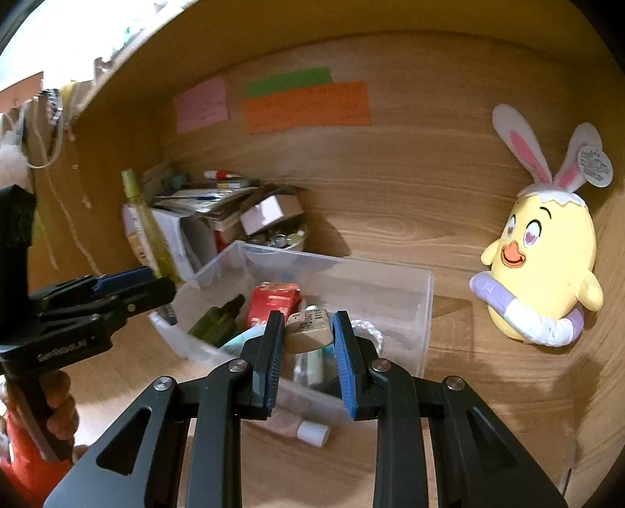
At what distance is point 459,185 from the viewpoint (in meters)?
0.283

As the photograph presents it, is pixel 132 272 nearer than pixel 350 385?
No

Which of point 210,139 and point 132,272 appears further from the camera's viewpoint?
point 210,139

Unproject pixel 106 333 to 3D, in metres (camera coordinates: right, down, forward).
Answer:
(-0.106, 0.040, 0.088)

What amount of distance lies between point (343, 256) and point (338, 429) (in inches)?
11.26

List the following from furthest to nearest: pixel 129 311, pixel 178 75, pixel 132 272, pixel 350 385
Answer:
pixel 178 75 → pixel 132 272 → pixel 129 311 → pixel 350 385

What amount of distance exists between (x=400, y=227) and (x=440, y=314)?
5.64 inches

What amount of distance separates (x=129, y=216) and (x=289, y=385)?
0.431 meters

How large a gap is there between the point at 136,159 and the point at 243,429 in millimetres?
542

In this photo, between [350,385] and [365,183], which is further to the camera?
[365,183]

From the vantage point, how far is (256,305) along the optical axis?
0.294 metres

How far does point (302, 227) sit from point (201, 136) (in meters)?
0.278

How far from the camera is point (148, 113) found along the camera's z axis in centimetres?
39.9

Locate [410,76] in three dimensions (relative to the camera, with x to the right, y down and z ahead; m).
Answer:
(0.127, -0.226, 0.234)

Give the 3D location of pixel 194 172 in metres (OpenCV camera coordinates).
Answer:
(-0.249, -0.174, 0.458)

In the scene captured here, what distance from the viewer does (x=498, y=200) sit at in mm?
264

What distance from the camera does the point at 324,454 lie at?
0.157 metres

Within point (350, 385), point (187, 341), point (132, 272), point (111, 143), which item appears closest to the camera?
point (350, 385)

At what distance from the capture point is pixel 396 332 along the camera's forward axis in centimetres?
26.5

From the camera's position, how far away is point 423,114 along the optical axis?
25.6cm

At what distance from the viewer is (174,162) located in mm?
467

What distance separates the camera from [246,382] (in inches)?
2.81

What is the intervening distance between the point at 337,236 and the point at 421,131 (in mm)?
215
